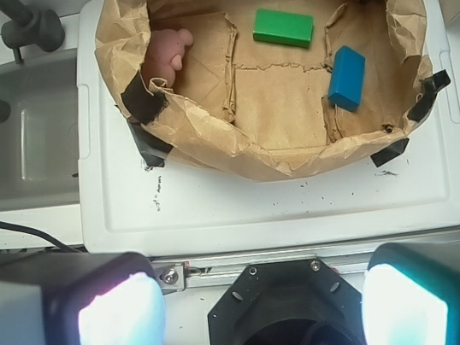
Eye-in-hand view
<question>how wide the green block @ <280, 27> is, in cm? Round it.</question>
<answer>To grasp the green block @ <280, 27>, the gripper must open about 3 cm.</answer>
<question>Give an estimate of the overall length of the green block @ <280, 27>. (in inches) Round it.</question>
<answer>At its longest, the green block @ <280, 27> measures roughly 2 in.</answer>
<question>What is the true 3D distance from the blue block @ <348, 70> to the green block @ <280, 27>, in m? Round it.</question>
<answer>As the crow flies, the blue block @ <348, 70> to the green block @ <280, 27> is 0.09 m.</answer>
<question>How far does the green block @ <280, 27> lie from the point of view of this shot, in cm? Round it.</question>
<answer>Relative to the camera, the green block @ <280, 27> sits at a depth of 29 cm.</answer>
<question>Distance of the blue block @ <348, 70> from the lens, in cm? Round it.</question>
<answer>From the viewpoint of this photo, the blue block @ <348, 70> is 28 cm away.</answer>
